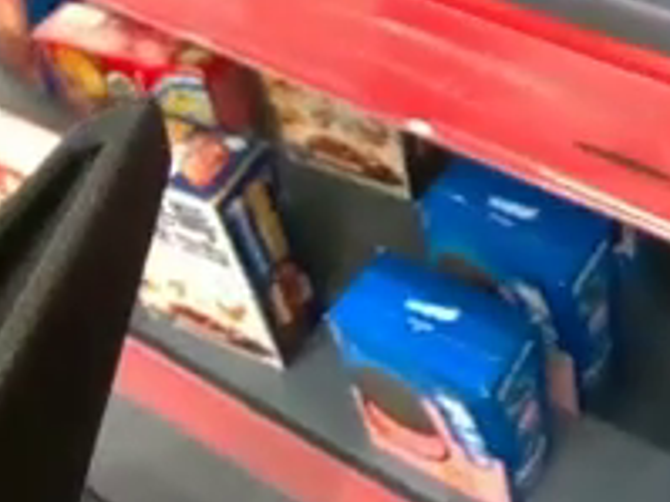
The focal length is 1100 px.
Give me the range from the camera to point 233,160.
A) 60.1 cm B) 30.3 cm

A

What's the depth to point 42,82?
A) 312.5 cm B) 85.6 cm C) 163.6 cm D) 596.8 cm

B

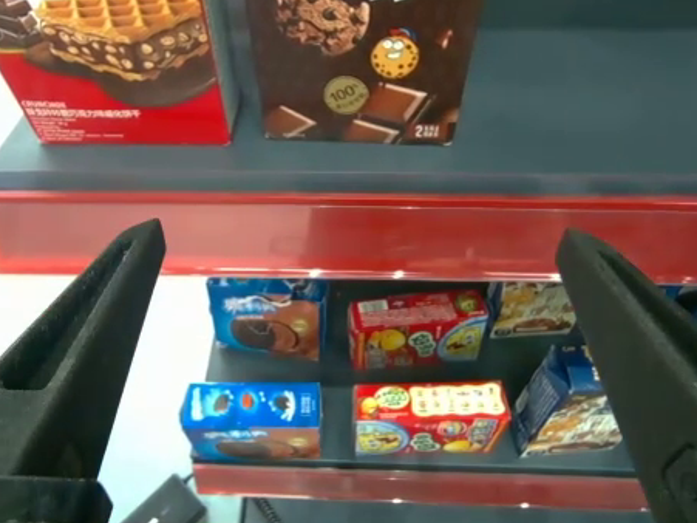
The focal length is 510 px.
Give me the range from the camera to point 447,471.
A) 50.6 cm B) 24.3 cm

A

What's the depth to point 686,201?
A) 8.6 cm B) 22.4 cm C) 5.3 cm D) 13.9 cm

B

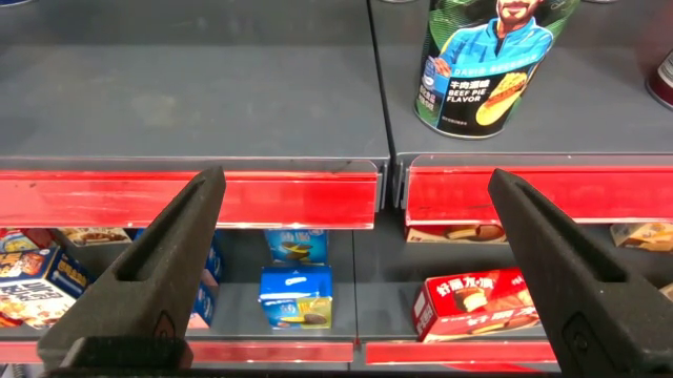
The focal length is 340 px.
Give me the range from the camera to point 436,350.
A) 36.7 cm B) 24.6 cm C) 54.6 cm

C

What's the depth to point 589,103?
A) 50.6 cm B) 25.4 cm

B

